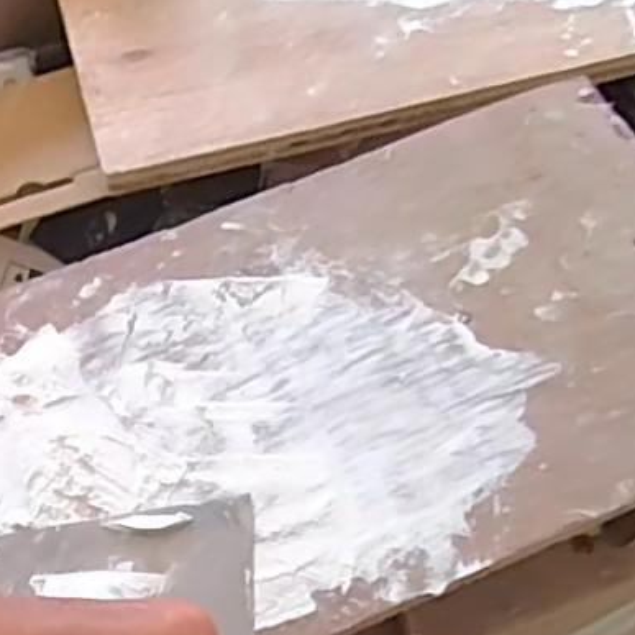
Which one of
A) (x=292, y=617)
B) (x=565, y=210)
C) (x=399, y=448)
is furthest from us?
(x=565, y=210)

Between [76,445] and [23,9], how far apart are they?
50.2cm

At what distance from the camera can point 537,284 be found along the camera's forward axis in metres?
0.541

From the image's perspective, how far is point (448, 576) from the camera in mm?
454

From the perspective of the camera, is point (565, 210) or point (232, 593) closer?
point (232, 593)

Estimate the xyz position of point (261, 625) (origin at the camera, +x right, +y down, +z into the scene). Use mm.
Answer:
(-25, 142, 431)

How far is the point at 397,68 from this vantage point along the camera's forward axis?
26.60 inches

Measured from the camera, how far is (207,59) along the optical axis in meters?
0.681

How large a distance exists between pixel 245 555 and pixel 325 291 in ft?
0.499

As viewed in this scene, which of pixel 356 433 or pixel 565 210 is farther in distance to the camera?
pixel 565 210

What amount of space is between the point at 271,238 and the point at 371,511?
0.162m

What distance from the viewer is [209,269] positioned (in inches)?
20.60

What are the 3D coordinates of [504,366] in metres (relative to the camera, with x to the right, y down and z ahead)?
(0.094, 0.027, 0.513)

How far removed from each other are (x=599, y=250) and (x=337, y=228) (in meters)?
0.143

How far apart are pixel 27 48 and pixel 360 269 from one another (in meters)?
0.457

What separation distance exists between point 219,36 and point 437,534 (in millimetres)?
399

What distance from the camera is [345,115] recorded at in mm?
652

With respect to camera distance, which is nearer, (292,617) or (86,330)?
(292,617)

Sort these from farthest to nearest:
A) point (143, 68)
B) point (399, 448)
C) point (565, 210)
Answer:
1. point (143, 68)
2. point (565, 210)
3. point (399, 448)

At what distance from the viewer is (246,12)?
2.330 ft

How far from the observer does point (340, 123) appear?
649 mm

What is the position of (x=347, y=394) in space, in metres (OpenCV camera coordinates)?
(0.014, 0.040, 0.495)

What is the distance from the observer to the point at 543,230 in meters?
0.559
